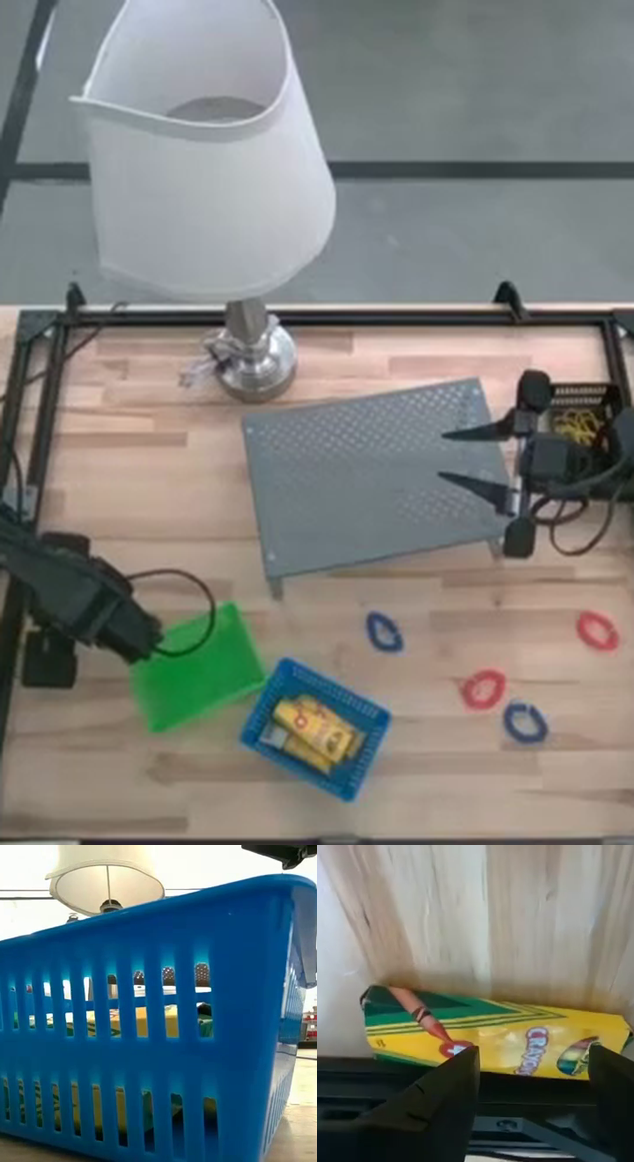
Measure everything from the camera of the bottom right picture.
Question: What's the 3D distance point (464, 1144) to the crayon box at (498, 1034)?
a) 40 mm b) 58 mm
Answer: a

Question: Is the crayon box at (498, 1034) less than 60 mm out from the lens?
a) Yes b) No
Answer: b

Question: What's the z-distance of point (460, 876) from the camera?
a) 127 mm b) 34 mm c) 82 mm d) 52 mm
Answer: c

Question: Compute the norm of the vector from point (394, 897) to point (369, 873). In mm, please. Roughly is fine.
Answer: 8 mm

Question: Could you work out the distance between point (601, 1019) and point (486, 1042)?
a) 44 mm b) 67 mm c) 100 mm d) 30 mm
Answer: a

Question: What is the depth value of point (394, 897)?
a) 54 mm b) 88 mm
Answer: b

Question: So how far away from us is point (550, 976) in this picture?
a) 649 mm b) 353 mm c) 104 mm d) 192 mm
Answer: c

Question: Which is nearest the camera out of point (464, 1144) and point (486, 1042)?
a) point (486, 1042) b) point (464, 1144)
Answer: b

